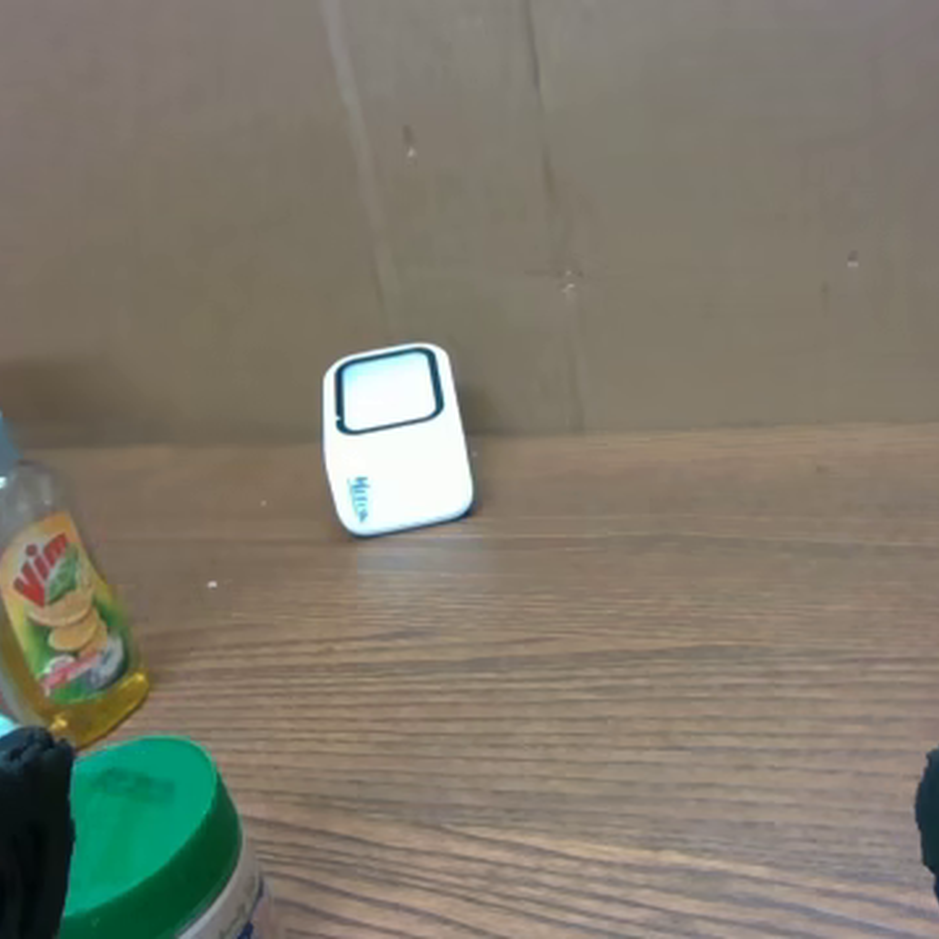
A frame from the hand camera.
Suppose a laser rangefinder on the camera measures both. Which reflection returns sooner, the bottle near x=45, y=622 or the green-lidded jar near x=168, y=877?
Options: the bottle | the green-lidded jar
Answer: the green-lidded jar
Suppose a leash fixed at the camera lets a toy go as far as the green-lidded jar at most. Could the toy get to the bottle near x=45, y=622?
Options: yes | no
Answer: no
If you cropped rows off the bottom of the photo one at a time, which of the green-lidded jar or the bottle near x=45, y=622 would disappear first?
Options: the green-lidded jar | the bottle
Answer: the green-lidded jar
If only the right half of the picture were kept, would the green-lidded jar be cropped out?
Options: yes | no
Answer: yes
